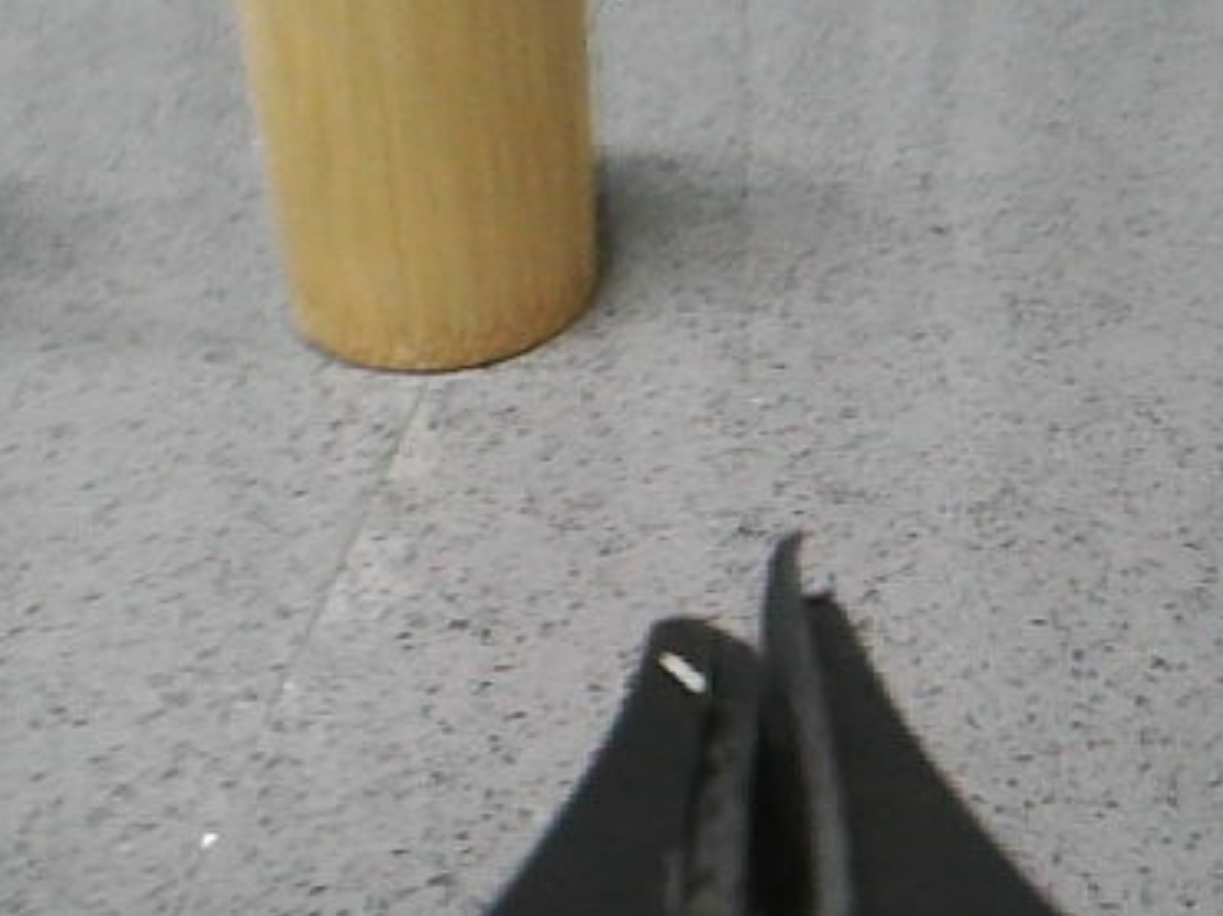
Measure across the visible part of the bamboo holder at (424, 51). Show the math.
Physical span: about 7.5 cm
Edges: (252, 79), (584, 26)
Apparent span = sqrt((584 - 252)^2 + (79 - 26)^2) = 336 px
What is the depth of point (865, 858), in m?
0.08
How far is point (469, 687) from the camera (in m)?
0.31
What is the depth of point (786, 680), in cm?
10.0
